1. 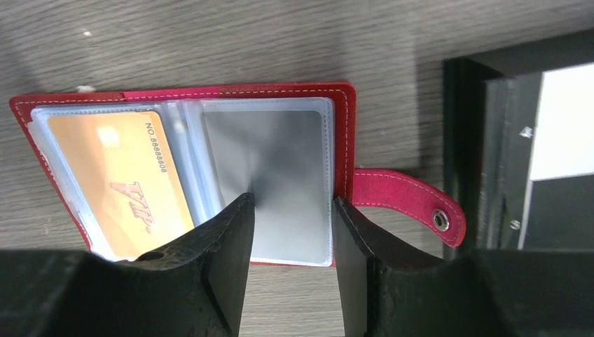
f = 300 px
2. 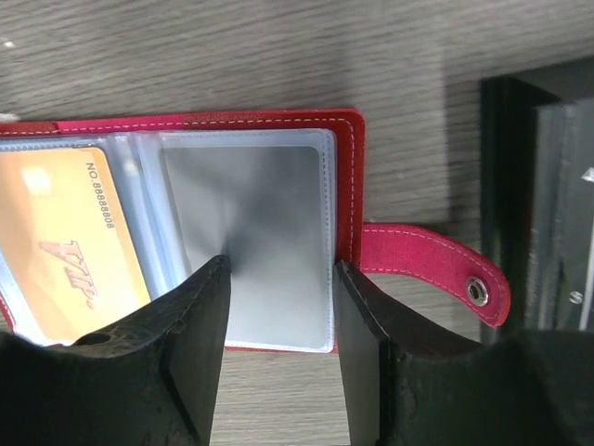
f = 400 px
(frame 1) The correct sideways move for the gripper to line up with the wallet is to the left.
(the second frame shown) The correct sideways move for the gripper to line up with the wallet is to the left.
